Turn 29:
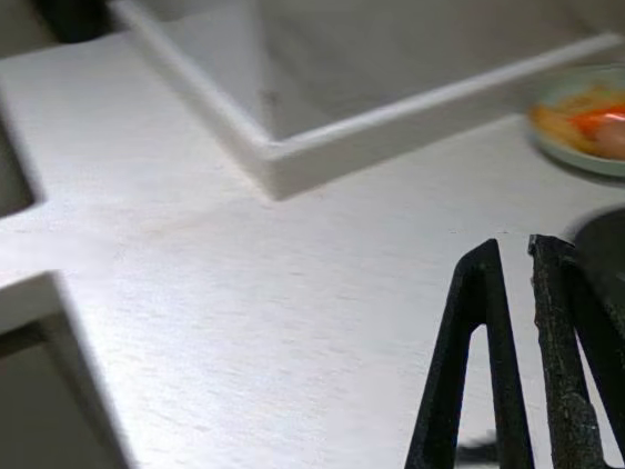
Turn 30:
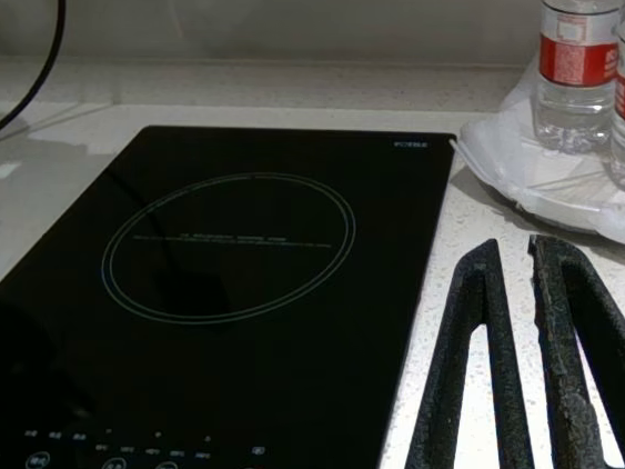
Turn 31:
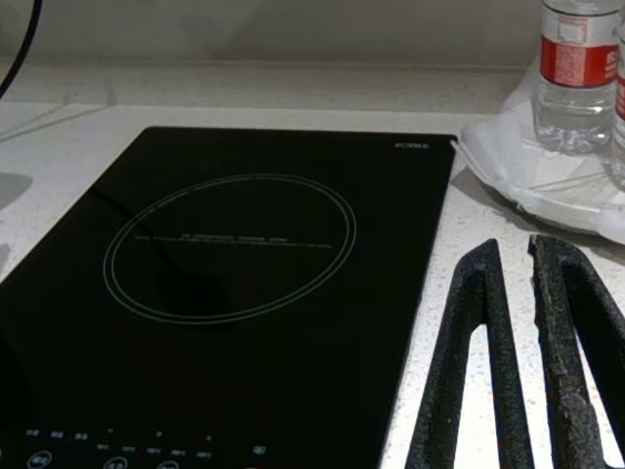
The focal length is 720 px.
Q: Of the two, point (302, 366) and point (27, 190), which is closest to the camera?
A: Point (302, 366)
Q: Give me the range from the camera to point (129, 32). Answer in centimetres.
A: 78.5 cm
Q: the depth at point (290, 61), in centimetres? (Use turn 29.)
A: 58.1 cm
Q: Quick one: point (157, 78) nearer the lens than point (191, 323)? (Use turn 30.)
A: No
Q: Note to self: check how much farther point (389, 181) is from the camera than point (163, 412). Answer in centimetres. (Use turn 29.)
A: 16.7 cm
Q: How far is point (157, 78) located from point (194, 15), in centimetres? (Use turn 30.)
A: 8.2 cm
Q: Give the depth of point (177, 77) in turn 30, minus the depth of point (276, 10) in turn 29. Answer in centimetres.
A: 23.0 cm
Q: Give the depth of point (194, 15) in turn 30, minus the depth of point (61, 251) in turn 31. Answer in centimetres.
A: 14.8 cm
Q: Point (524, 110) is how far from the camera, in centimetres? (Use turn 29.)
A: 68.0 cm
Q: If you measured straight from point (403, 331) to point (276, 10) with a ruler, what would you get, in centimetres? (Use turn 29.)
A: 25.8 cm
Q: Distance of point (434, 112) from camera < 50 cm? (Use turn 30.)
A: No
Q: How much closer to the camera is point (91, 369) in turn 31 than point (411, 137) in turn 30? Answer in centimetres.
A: 18.0 cm
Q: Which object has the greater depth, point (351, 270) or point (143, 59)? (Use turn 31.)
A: Point (143, 59)
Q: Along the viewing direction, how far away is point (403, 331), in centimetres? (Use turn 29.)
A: 46.6 cm
